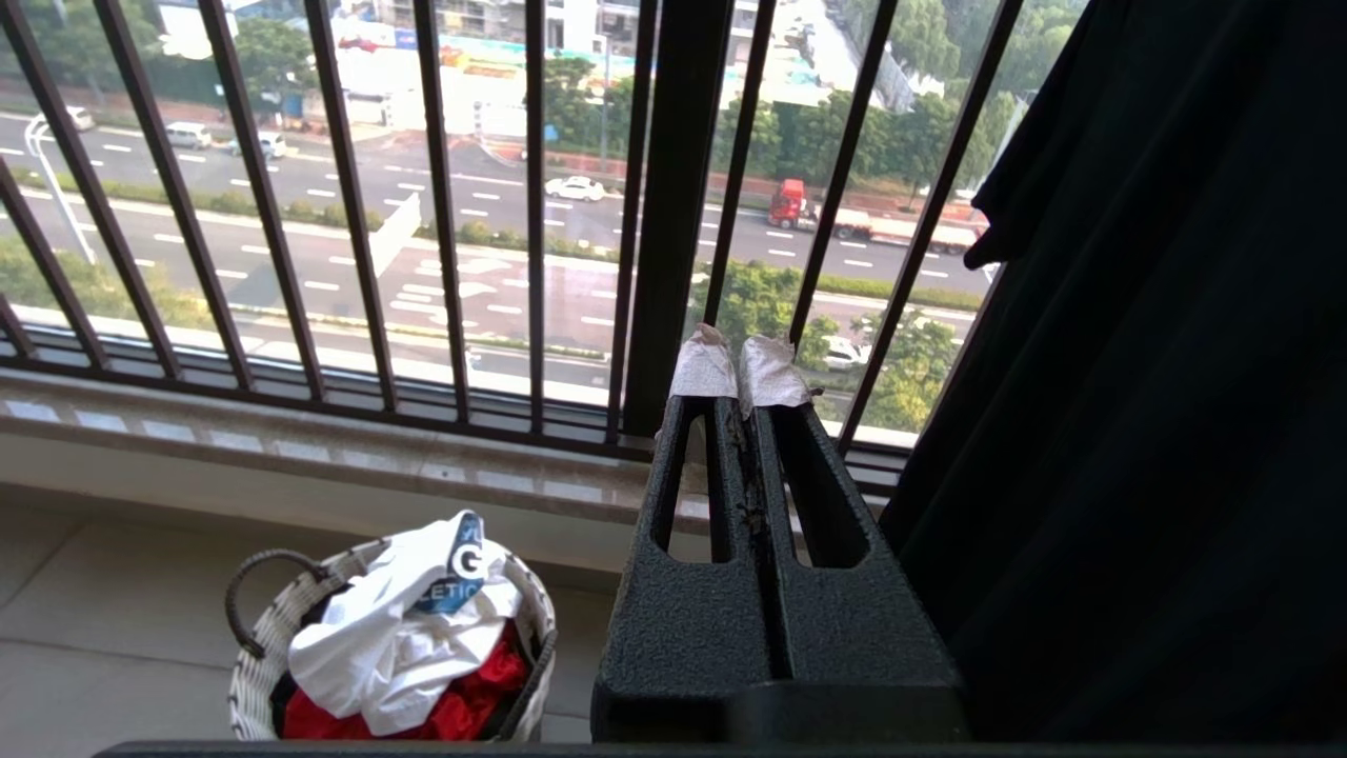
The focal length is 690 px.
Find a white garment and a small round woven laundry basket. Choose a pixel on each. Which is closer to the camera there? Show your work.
White garment: at (376, 659), depth ≈ 75.5 cm
Small round woven laundry basket: at (264, 643), depth ≈ 86.7 cm
Comparison: 75.5 < 86.7
Answer: white garment
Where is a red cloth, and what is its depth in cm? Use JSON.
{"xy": [475, 693], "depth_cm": 81.2}
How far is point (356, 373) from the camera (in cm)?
121.6
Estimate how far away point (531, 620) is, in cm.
92.4
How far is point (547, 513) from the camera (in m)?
1.189
